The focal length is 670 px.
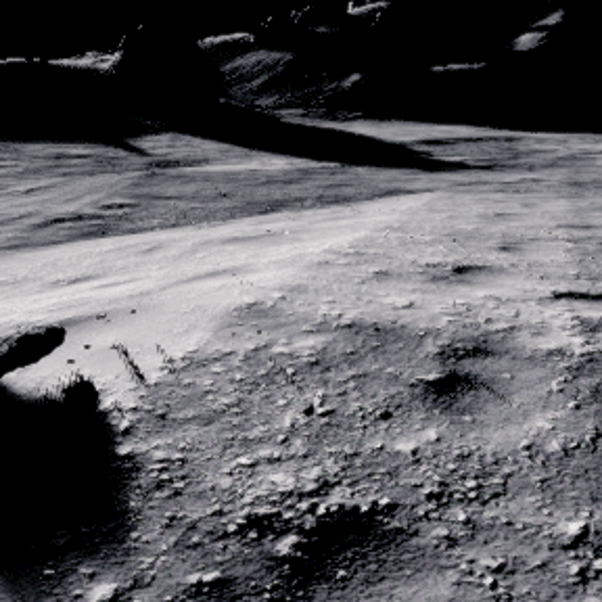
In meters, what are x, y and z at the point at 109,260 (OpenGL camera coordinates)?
(-2.42, 0.50, -8.36)

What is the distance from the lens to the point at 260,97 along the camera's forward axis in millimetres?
73691

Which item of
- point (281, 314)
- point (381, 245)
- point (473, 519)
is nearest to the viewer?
point (473, 519)

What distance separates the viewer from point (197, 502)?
8.59 ft

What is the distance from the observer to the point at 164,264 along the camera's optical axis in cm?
774

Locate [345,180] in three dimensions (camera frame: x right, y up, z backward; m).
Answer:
(0.78, 2.34, -14.96)

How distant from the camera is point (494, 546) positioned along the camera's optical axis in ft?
8.18

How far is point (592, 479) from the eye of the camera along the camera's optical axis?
114 inches

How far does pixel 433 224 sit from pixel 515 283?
3.06m

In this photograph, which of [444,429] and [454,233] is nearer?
[444,429]

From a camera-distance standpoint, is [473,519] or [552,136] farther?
[552,136]

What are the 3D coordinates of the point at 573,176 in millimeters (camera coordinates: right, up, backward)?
(5522, 2394, -16229)

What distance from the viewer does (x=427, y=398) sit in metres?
3.46

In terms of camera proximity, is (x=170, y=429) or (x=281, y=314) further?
(x=281, y=314)

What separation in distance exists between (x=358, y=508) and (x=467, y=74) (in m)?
70.9

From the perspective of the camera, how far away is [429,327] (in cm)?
421

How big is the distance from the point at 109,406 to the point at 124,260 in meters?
5.19

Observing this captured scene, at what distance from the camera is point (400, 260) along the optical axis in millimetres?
6392

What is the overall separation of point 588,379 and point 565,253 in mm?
3916

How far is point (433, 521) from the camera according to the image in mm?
2601

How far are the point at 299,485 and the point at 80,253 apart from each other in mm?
7075

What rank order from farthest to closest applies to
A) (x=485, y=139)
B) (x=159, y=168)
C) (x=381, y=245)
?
(x=485, y=139) > (x=159, y=168) > (x=381, y=245)

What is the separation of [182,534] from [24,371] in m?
2.05
